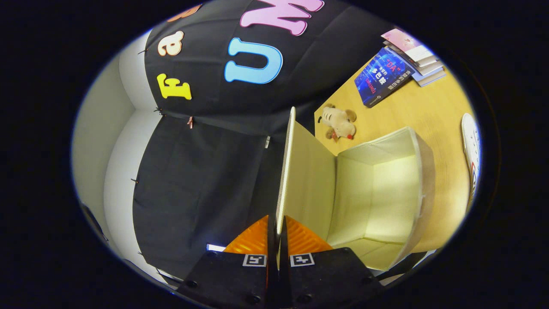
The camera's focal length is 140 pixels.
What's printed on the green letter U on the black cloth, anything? The U is blue, not green; no print visible on it.
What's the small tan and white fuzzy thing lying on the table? A small plush toy
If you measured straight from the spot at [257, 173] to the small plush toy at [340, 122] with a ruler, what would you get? 73.1 cm
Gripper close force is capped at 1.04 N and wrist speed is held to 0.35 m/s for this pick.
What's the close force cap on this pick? 1.04 N
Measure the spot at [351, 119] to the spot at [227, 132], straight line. 93.9 cm
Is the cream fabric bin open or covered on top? Open
